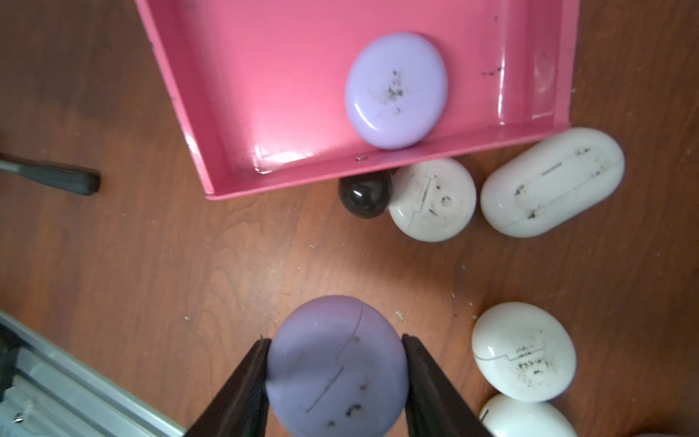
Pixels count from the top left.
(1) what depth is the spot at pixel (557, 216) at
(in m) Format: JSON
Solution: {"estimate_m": 0.127}
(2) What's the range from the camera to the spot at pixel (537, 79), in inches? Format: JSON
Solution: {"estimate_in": 4.1}
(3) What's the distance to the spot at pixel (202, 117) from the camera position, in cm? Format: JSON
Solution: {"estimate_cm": 13.2}
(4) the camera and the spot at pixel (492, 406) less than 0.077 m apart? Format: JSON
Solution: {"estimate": false}
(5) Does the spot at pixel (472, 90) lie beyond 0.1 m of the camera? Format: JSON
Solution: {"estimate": true}
